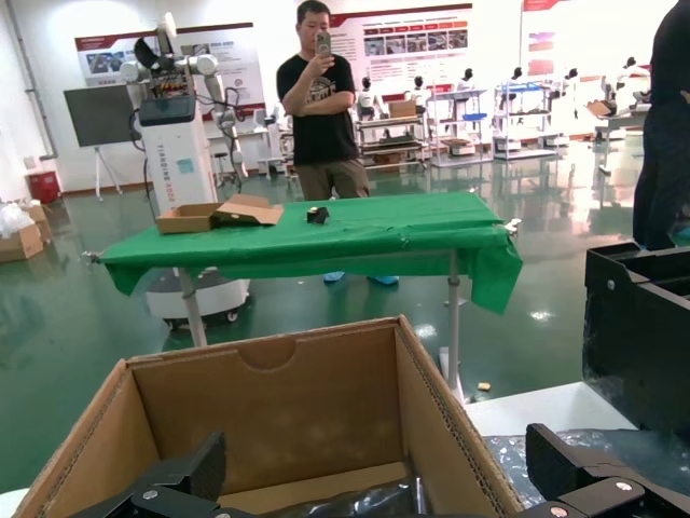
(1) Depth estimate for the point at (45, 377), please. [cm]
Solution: 196
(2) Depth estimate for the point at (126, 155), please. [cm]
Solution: 561
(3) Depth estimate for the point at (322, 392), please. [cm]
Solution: 37
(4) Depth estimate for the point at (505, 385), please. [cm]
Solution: 161
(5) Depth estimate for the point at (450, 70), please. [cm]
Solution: 558
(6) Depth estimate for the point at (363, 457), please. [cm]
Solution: 40
